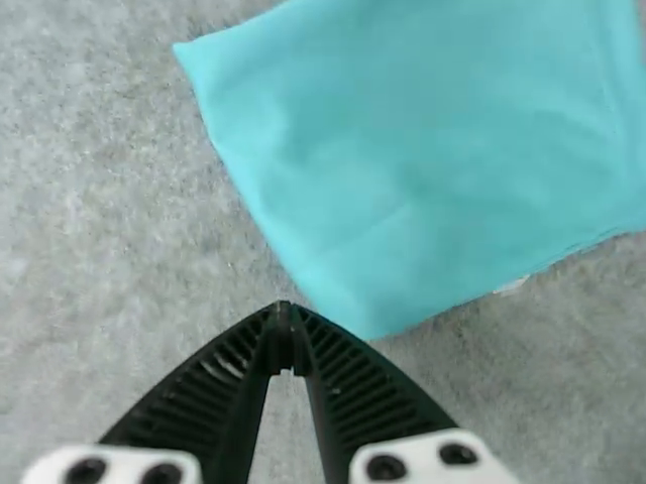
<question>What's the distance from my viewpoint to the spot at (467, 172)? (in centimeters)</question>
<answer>20.1 centimeters</answer>
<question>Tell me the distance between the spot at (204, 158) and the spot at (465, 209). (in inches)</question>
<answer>4.6 inches</answer>
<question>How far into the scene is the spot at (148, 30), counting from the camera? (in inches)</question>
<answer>7.8 inches</answer>
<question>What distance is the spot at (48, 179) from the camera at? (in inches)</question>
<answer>7.8 inches</answer>
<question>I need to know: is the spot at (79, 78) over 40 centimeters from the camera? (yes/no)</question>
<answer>no</answer>
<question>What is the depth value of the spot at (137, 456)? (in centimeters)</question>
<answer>7.3 centimeters</answer>
